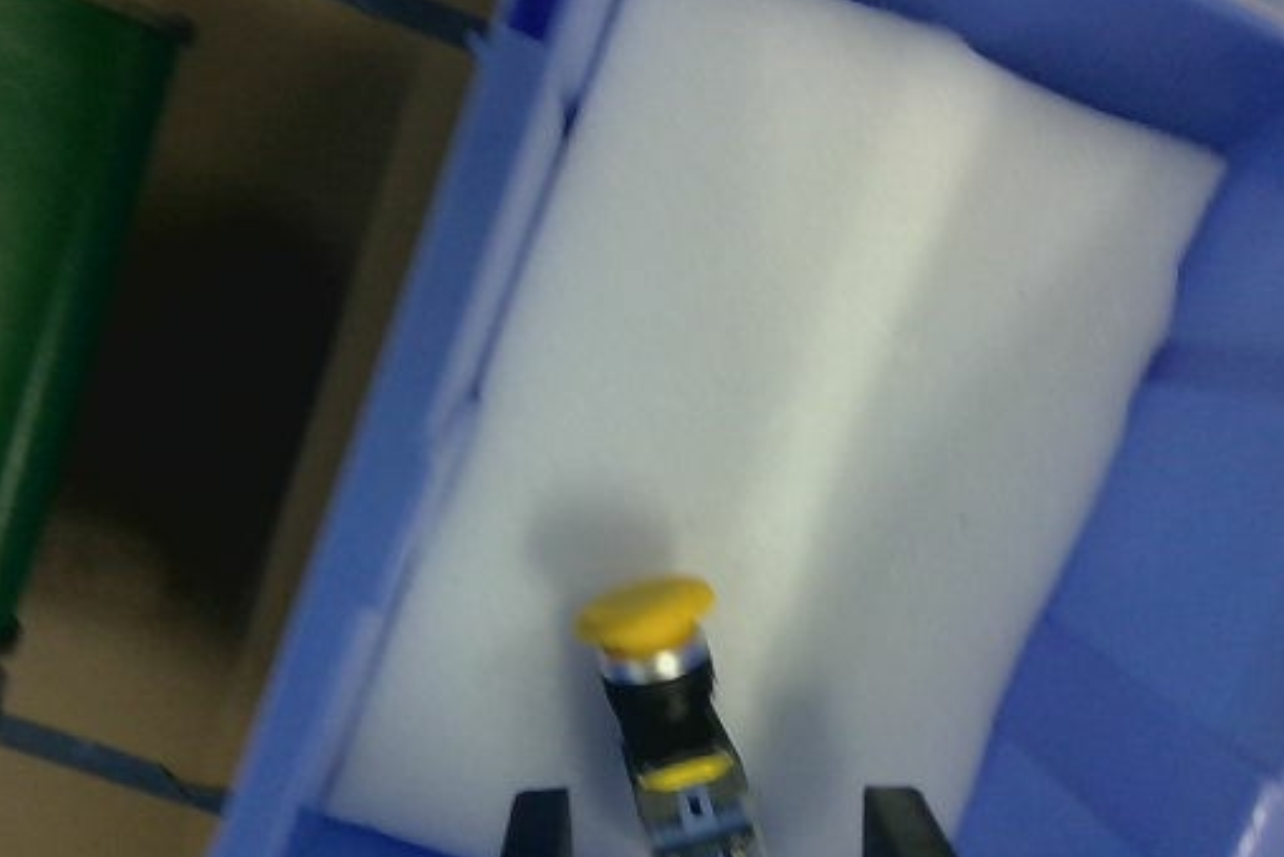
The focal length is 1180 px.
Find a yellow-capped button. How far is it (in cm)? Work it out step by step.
Location: (643, 620)
Edges: (581, 640), (713, 596)
Apparent size = sqrt((713 - 581)**2 + (640 - 596)**2) = 139 px
Actual size ~ 3.7 cm
Distance = focal length * actual size / apparent size = 1180 * 3.7 / 139 = 31.4 cm
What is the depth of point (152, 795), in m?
0.358
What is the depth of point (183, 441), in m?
0.346
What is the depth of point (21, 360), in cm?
27.5
